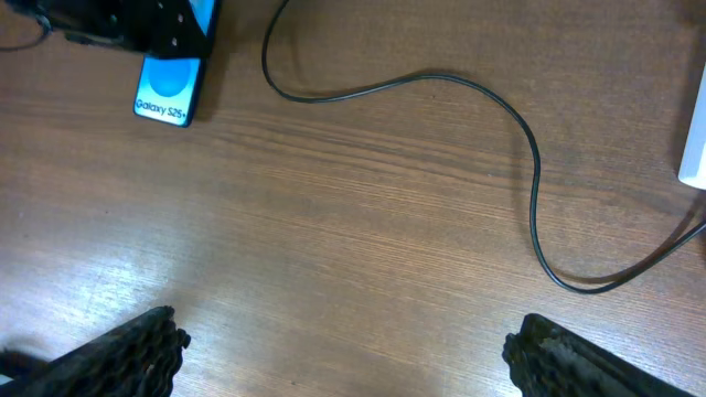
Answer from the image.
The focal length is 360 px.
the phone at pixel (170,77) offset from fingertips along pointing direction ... 326mm
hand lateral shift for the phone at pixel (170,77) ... 194mm left
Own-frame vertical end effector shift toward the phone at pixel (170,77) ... up
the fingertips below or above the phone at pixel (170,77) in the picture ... below
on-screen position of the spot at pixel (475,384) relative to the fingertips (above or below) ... below
